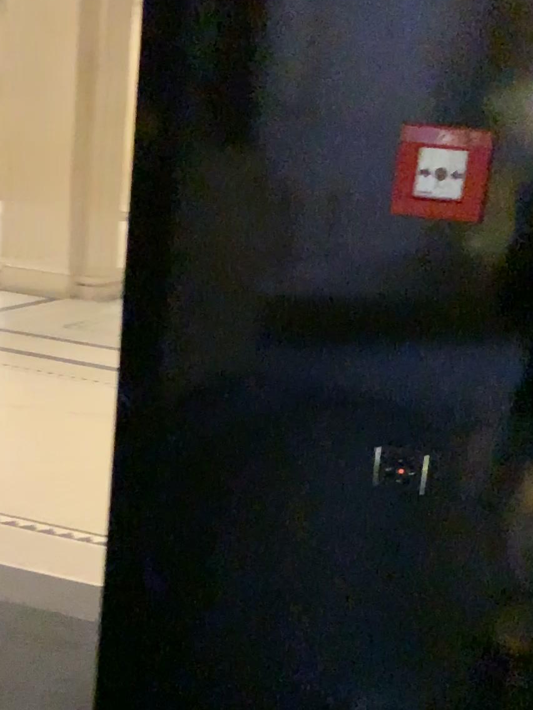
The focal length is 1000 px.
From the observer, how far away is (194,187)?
1.64 m

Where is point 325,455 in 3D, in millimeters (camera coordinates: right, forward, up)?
(98, 1650, -166)

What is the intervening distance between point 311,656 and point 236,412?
0.45 metres

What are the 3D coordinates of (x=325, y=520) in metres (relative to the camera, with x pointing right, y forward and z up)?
(0.10, 1.67, -0.28)

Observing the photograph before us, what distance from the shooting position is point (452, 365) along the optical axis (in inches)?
61.4

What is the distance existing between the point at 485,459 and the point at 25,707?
1.53 metres

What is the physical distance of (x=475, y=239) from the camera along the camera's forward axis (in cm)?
153

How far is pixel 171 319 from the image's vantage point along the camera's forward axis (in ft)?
5.55

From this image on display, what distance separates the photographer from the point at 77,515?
3.82m

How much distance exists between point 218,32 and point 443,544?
886 mm

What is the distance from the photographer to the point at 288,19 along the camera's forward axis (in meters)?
1.55

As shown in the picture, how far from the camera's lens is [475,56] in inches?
58.4

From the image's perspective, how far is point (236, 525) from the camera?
171 cm

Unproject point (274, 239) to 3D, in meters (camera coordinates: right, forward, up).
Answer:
(0.01, 1.62, 0.18)

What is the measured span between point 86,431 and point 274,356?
3325 millimetres

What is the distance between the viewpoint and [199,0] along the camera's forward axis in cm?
158
